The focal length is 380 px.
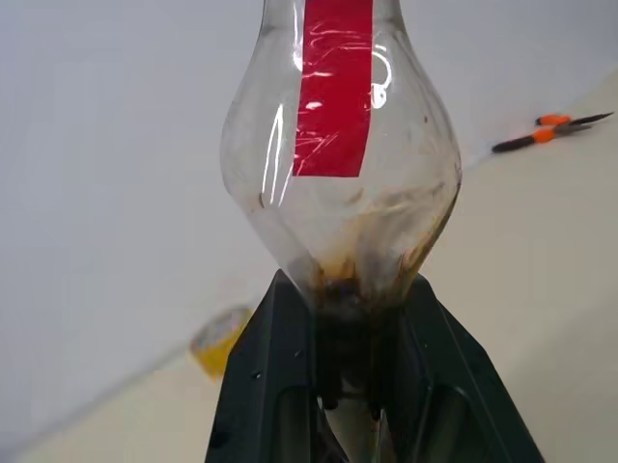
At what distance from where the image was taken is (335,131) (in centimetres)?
6.4

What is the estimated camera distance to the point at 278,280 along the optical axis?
74 mm

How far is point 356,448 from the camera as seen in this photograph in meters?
0.08

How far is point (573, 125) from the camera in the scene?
23.46 inches

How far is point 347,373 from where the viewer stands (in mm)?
72

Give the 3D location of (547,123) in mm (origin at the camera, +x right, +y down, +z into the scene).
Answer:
(405, -188, 641)

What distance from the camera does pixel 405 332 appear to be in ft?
0.22

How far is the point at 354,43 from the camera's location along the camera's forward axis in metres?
0.06

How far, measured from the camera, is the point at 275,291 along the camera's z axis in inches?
2.80

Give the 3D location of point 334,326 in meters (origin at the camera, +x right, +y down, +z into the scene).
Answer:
(0.005, 0.017, 0.070)

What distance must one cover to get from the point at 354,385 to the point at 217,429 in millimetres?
27

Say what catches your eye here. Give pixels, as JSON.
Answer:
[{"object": "red label strip", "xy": [334, 87]}]
